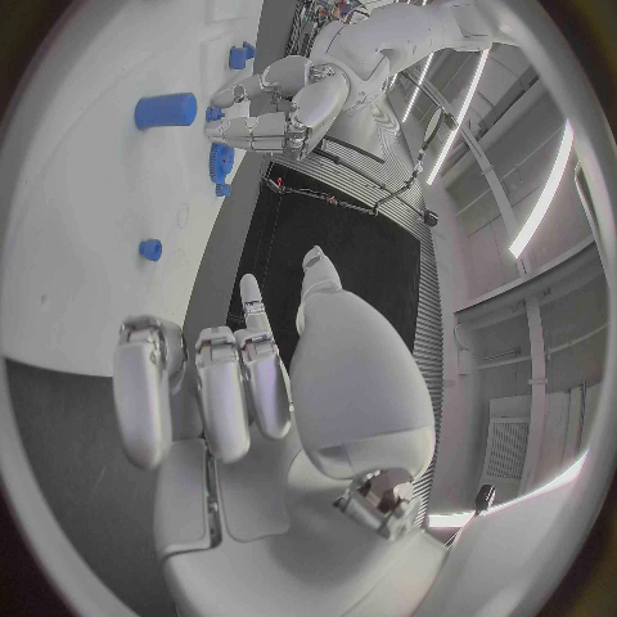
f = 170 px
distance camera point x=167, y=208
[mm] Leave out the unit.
123
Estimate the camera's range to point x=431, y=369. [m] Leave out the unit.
1.27
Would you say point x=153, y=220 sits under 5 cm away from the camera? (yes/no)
no
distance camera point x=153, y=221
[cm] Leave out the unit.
11
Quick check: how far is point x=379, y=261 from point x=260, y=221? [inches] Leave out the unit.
32
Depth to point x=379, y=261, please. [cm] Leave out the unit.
113
